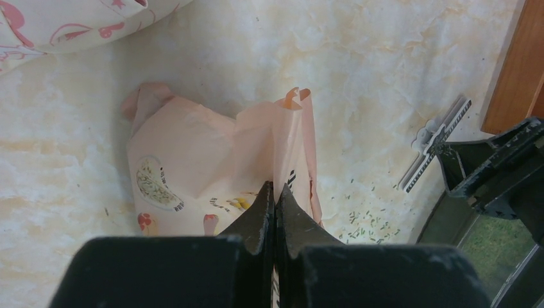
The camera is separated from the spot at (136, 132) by 22.4 cm.
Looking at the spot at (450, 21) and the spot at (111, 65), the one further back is the spot at (450, 21).
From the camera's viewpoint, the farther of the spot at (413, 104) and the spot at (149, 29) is the spot at (413, 104).
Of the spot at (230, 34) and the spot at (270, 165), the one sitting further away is the spot at (230, 34).
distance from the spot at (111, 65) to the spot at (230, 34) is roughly 10.3 cm
